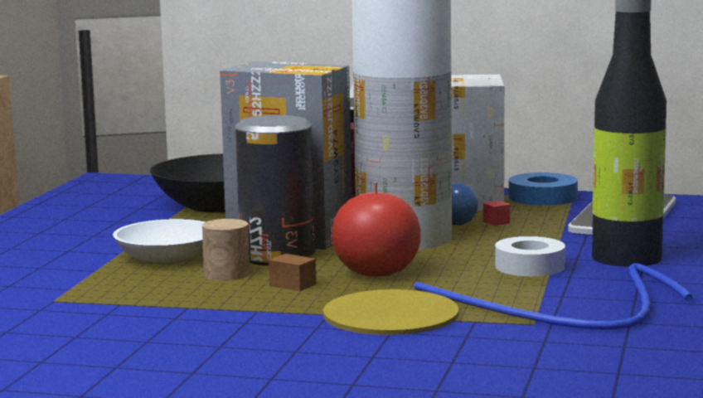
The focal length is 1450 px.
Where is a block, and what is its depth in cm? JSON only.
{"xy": [292, 272], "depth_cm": 118.0}
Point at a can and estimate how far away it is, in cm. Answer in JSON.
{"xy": [276, 186], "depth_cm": 123.5}
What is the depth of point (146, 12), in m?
5.010
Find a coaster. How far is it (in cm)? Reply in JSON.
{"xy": [390, 312], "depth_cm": 110.7}
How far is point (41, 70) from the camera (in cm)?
519.9
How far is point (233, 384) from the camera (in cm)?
97.4
